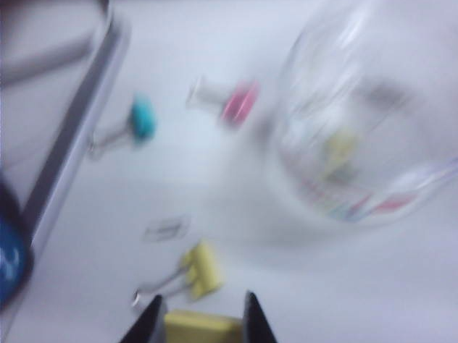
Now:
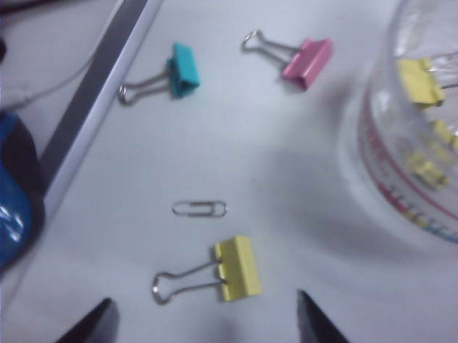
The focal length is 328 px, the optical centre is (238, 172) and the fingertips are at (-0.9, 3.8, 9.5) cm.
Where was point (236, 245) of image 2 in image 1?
[201, 249]
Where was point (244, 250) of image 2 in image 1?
[208, 251]
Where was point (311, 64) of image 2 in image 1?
[241, 108]
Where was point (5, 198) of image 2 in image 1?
[2, 241]
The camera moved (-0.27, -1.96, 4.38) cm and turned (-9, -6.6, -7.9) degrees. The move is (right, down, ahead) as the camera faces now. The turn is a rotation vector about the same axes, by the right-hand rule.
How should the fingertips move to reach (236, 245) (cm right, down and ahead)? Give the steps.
Match in image 1: (201, 249)
Lens distortion: small
With the camera's turn undone = (201, 249) rotated by (9, 6.6, 7.9) degrees = (233, 193)
Disparity in y = 193 - 245 = -52 px
Pixels from centre = 193 - 172 = 21 px
Depth = (focal length × move down - pixels from centre × move ahead) / disparity = (328 × (-1.96) - 21 × 4.38) / (-52) = (-642.88 - 91.98) / (-52) = -734.86 / (-52) = 14.1 cm
Right of the camera = (x - centre x) × depth / focal length = (236 - 238) × 14.1 / 328 = -0.1 cm
Down from the camera = (y - centre y) × depth / focal length = (245 - 172) × 14.1 / 328 = 3.1 cm
From the fingertips = (right, down, depth) - fingertips = (-0.1, 3.1, 14.1) - (-0.9, 3.8, 9.5) = (0.8, -0.7, 4.6) cm
Between the fingers? no
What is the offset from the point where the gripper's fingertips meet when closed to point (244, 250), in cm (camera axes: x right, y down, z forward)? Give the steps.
Match in image 1: (208, 251)
Lens distortion: small
With the camera's turn undone = (208, 251) rotated by (9, 6.6, 7.9) degrees = (239, 196)
Disparity in y = 196 - 250 = -54 px
Pixels from centre = 196 - 172 = 24 px
Depth = (focal length × move down - pixels from centre × move ahead) / disparity = (328 × (-1.96) - 24 × 4.38) / (-54) = (-642.88 - 105.12) / (-54) = -748 / (-54) = 13.9 cm
Right of the camera = (x - centre x) × depth / focal length = (244 - 238) × 13.9 / 328 = 0.3 cm
Down from the camera = (y - centre y) × depth / focal length = (250 - 172) × 13.9 / 328 = 3.3 cm
From the fingertips = (right, down, depth) - fingertips = (0.3, 3.3, 13.9) - (-0.9, 3.8, 9.5) = (1.2, -0.5, 4.4) cm
Between the fingers? no
